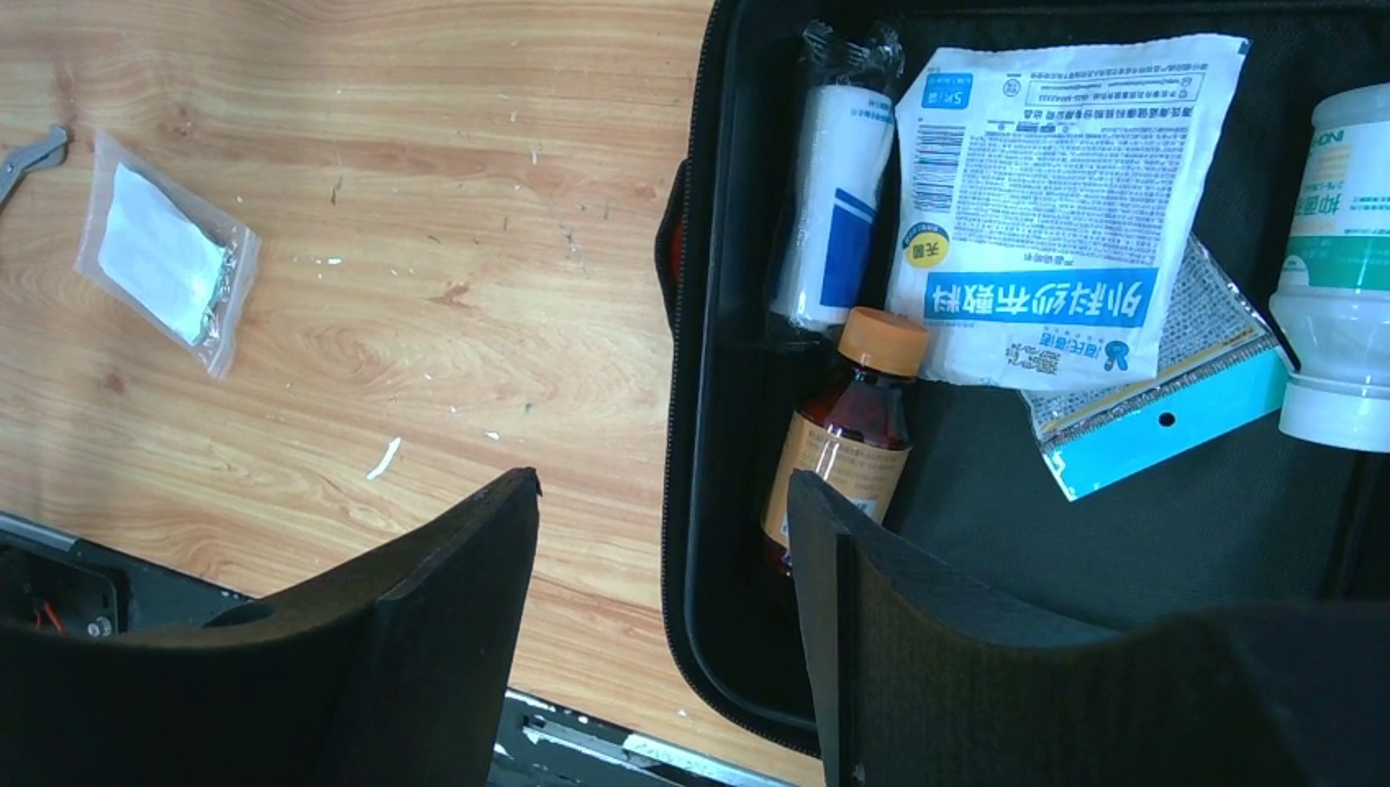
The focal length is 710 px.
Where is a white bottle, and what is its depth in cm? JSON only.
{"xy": [1336, 312], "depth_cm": 19.7}
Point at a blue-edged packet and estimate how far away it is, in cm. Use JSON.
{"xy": [1148, 418], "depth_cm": 24.0}
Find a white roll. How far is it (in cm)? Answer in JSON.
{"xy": [833, 205], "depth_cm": 24.1}
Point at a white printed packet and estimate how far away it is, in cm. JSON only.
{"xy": [1049, 197], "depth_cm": 21.5}
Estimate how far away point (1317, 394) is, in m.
0.208
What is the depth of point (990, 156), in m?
0.223
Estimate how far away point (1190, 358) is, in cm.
23.1
